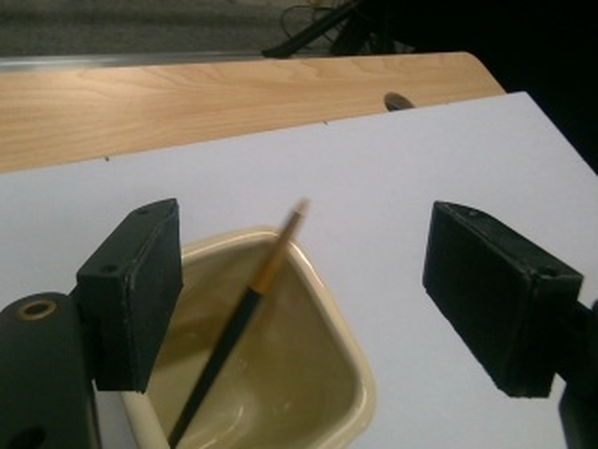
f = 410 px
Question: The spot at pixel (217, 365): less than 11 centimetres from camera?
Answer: no

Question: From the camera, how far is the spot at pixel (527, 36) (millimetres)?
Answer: about 1169 millimetres

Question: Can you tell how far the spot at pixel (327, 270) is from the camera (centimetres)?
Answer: about 30.6 centimetres

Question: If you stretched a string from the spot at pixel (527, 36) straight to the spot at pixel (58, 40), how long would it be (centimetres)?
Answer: about 140.4 centimetres

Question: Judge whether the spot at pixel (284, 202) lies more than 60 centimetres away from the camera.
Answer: no

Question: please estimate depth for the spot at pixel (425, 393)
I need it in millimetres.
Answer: about 290 millimetres

